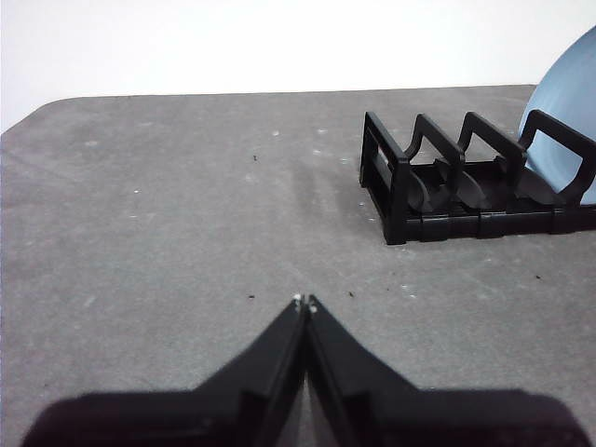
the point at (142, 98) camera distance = 725 mm.
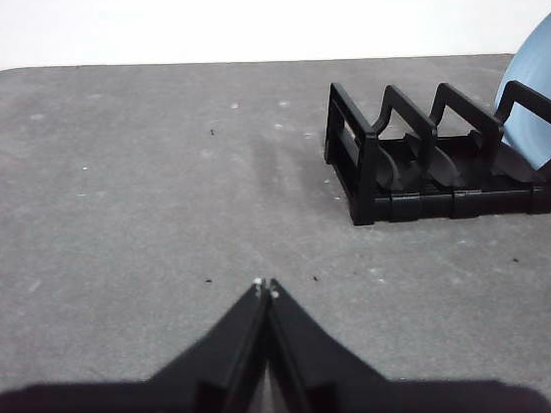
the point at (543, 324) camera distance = 283 mm.
